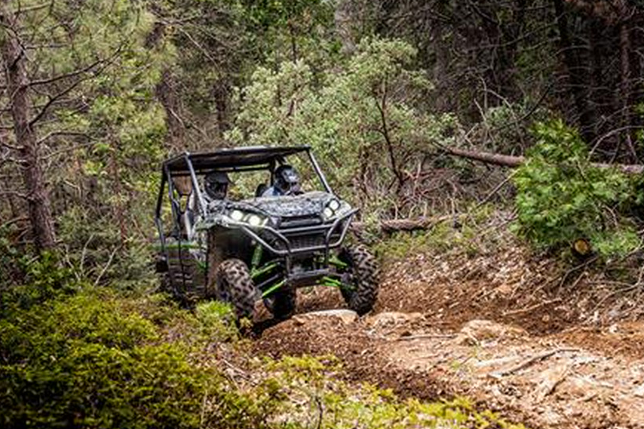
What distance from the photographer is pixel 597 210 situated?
625cm

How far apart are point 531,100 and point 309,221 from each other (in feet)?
23.1

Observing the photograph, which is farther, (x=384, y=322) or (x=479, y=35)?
(x=479, y=35)

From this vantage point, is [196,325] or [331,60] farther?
[331,60]

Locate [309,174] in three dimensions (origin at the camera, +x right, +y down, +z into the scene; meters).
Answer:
(-0.24, -0.77, 12.23)

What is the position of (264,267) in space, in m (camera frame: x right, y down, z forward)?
(-0.63, 0.58, 6.90)

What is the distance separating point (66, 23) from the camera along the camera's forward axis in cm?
919

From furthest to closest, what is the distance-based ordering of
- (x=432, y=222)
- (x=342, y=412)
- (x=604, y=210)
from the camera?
(x=432, y=222) > (x=604, y=210) > (x=342, y=412)

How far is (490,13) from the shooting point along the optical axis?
13.3 meters

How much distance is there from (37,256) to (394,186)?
6208 mm

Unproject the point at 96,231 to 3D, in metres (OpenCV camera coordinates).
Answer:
(-4.63, 0.34, 12.99)

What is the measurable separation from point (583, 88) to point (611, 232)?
17.8ft

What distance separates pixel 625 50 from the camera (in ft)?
31.1

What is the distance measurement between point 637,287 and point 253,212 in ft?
12.8

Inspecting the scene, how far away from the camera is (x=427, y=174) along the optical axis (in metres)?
11.9

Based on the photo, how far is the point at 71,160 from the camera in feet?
45.8

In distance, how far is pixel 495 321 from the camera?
255 inches

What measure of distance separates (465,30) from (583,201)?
8.84 m

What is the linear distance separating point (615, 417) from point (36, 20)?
8963 mm

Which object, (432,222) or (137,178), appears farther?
(137,178)

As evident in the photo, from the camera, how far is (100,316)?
12.8 ft

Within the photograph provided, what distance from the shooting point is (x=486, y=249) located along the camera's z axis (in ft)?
27.5

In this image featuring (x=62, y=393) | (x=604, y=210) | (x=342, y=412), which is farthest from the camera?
(x=604, y=210)
